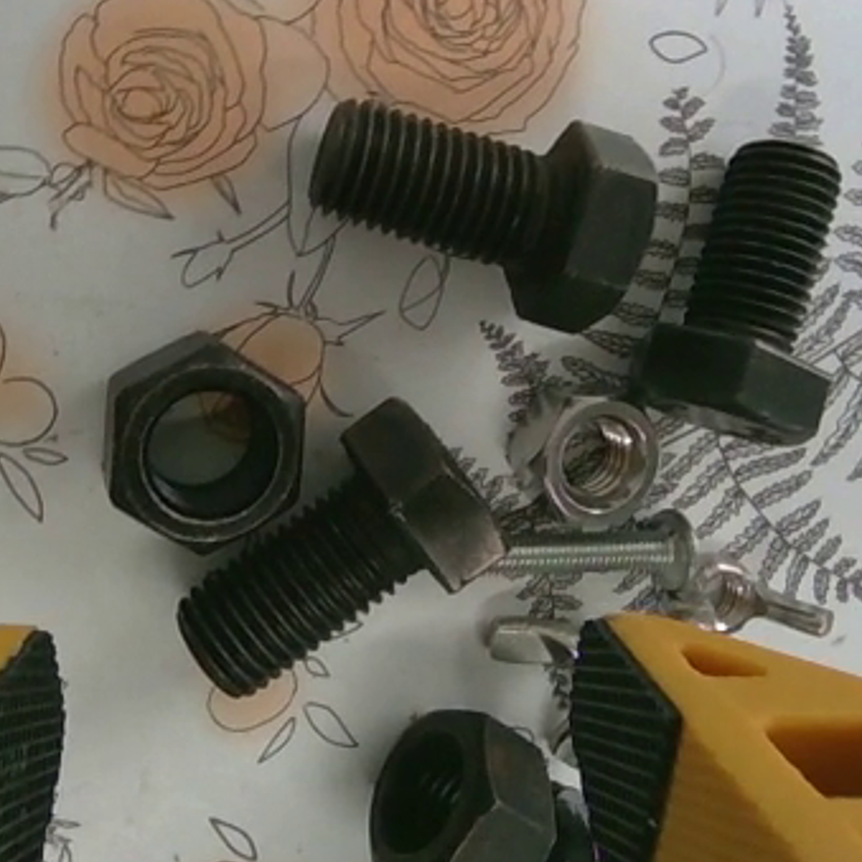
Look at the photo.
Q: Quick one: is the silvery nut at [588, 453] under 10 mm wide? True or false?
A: false
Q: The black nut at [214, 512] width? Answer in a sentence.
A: The span of the black nut at [214, 512] from edge to edge is 24 mm.
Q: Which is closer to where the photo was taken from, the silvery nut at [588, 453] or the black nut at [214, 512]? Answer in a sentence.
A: From the camera's viewpoint, the closer of the silvery nut at [588, 453] and the black nut at [214, 512] is the black nut.
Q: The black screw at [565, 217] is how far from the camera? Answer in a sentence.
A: The camera sees the black screw at [565, 217] at a depth of 121 mm.
